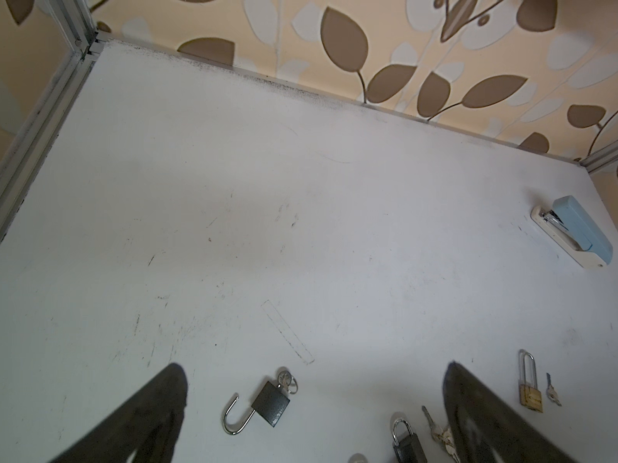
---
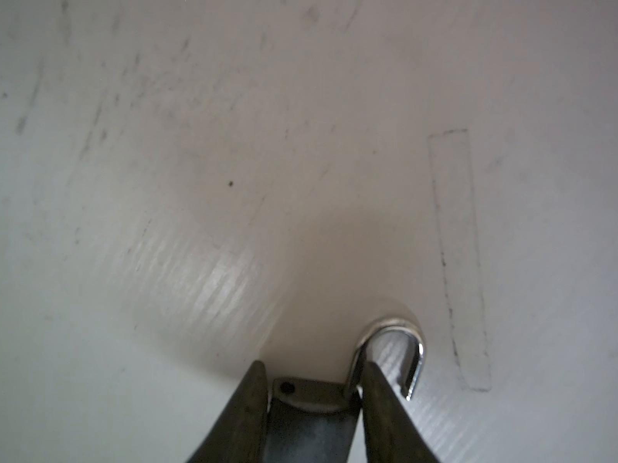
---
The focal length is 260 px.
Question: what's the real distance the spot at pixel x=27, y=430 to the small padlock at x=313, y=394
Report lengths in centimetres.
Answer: about 11.6cm

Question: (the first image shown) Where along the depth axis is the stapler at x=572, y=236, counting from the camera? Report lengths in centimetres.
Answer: about 49.5cm

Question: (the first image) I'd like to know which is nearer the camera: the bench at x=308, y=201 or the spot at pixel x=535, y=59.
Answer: the bench at x=308, y=201

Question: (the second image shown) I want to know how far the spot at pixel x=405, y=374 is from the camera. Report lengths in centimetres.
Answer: about 9.5cm

